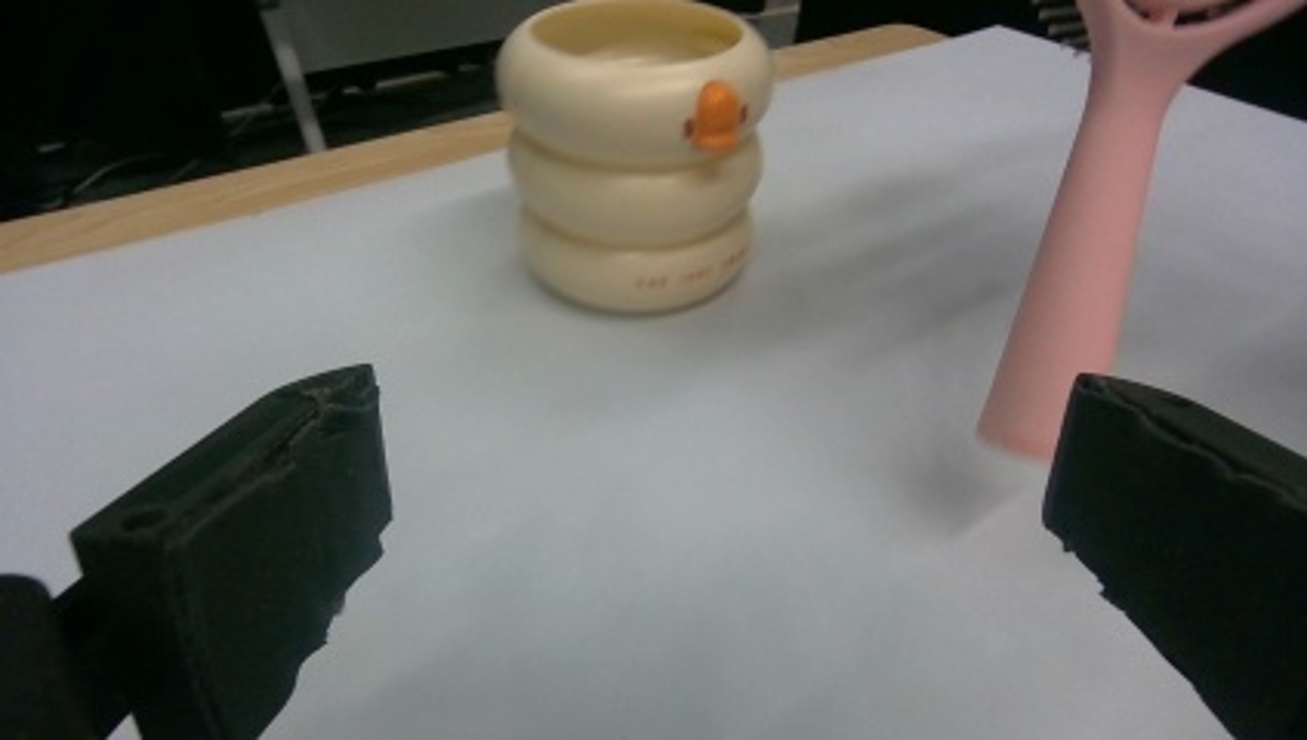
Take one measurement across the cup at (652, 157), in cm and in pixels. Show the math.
Real size ≈ 9.8 cm
Endpoints: (507, 157), (762, 157)
Apparent size = 762 − 507 = 255 px
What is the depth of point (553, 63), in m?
0.221
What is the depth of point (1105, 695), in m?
0.171
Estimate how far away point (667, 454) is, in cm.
22.5
